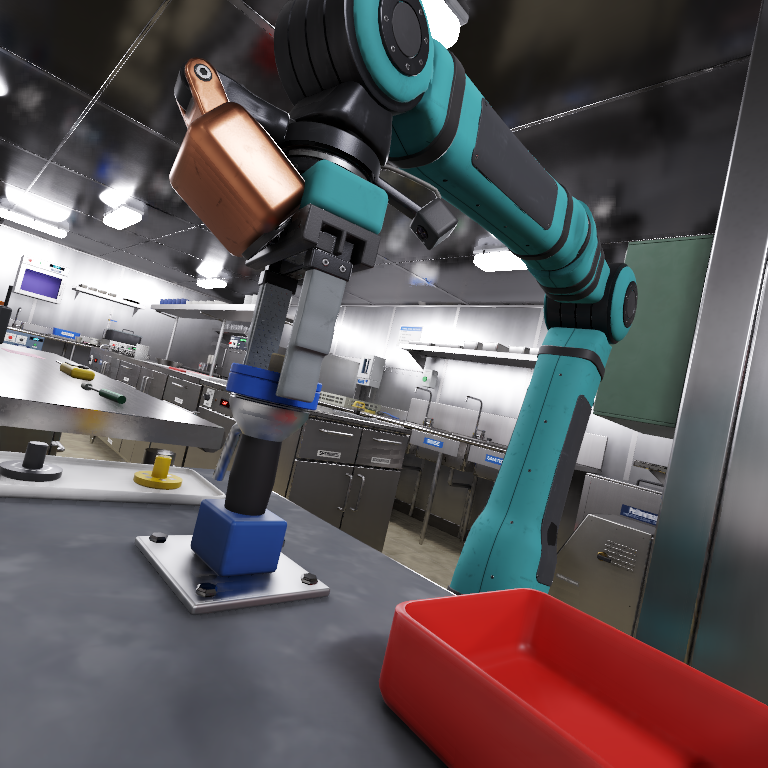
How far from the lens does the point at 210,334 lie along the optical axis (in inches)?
318.79

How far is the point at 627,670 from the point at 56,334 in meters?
7.701

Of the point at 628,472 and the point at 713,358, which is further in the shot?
the point at 628,472

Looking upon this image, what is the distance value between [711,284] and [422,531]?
120.52 inches

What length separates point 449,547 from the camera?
12.537ft

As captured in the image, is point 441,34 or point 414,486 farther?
point 414,486

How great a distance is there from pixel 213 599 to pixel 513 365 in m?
4.043

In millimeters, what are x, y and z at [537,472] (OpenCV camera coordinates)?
(202, 116, 619)

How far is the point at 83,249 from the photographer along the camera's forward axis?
6512 millimetres

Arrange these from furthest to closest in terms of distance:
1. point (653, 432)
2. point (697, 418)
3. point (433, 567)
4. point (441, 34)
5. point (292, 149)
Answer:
point (433, 567) > point (441, 34) > point (653, 432) > point (697, 418) > point (292, 149)

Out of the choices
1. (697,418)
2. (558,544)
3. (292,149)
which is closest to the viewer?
(292,149)

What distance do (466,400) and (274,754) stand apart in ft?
12.934

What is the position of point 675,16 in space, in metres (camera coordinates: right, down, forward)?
(0.770, -0.971, 1.245)

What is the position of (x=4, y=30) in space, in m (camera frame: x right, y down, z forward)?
(-1.600, -1.491, 1.987)

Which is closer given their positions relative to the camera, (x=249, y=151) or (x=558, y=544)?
(x=249, y=151)

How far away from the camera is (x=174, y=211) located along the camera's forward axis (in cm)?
388.8

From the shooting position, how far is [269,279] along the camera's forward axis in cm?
33.8

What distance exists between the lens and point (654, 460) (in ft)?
10.621

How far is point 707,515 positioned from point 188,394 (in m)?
2.761

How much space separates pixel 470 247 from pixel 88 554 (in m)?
3.153

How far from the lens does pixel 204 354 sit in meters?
8.069

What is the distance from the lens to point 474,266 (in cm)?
351.7

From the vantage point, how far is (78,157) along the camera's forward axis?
320.5 cm
